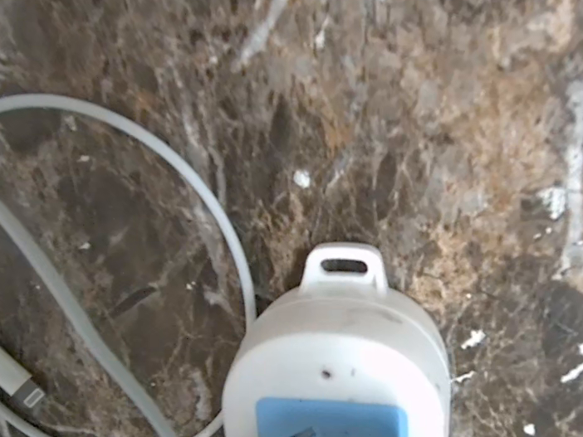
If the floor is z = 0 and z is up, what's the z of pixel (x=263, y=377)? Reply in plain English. Pixel (x=263, y=377) is 29 millimeters above the floor.
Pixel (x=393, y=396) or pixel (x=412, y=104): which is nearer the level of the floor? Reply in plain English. The one that's lower is pixel (x=412, y=104).
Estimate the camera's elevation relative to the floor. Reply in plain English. The lens's height over the floor is 128 millimeters.
